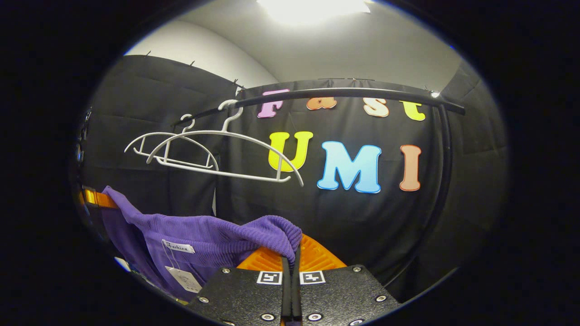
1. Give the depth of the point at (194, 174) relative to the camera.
Approx. 993 mm.
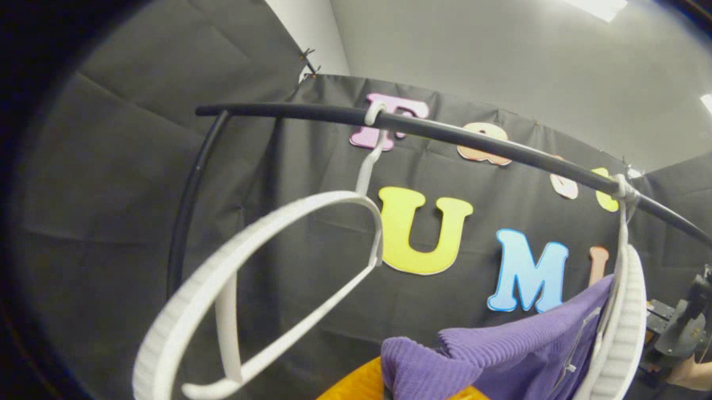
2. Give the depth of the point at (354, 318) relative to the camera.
Approx. 703 mm.
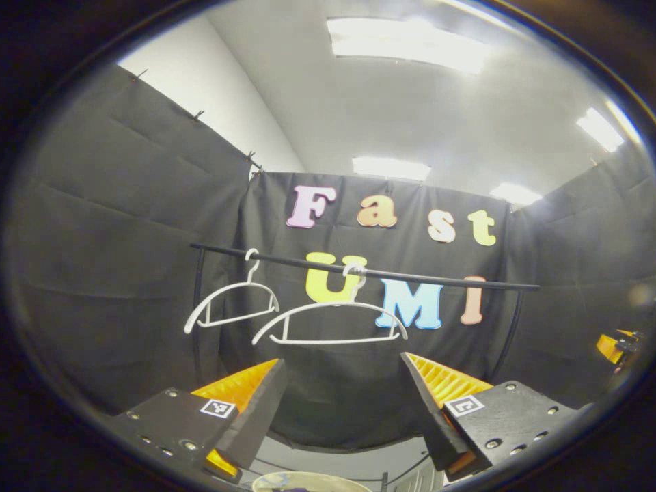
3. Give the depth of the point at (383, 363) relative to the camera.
Approx. 930 mm.
